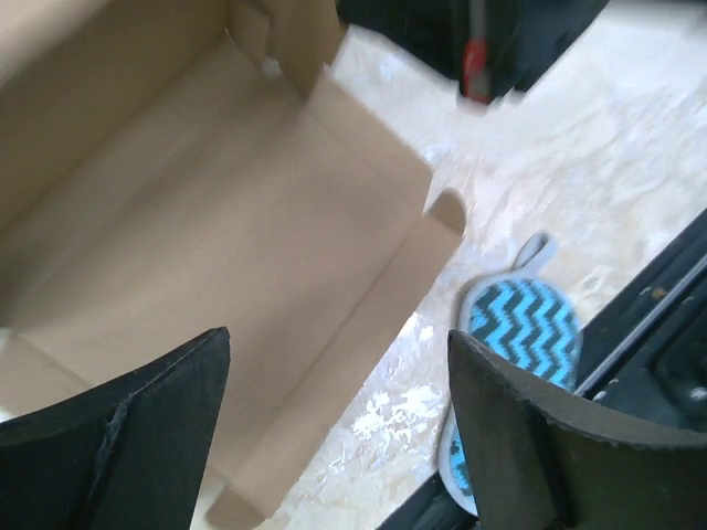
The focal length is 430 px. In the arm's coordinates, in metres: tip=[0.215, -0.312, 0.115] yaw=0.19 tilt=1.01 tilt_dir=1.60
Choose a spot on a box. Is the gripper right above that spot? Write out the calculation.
Box: at (192, 188)
Going straight down, the gripper lands at: (298, 337)
Gap right in the image ≈ -0.062 m
Gap up in the image ≈ 0.082 m
Image right, in the arm's axes = (cos(yaw), sin(yaw)) = (cos(0.19), sin(0.19)) = (0.982, 0.189)
Image up, in the arm's axes = (-sin(yaw), cos(yaw)) = (-0.189, 0.982)
Move = gap right × image right + gap up × image up = -0.062 × (0.982, 0.189) + 0.082 × (-0.189, 0.982) = (-0.076, 0.069) m
Target = tip + move = (0.215, -0.312) + (-0.076, 0.069) = (0.139, -0.243) m
Length of the move = √((-0.076)² + 0.069²) = 0.103 m
Lined up (within 0.02 m)? 0.103 ≥ 0.02, so no
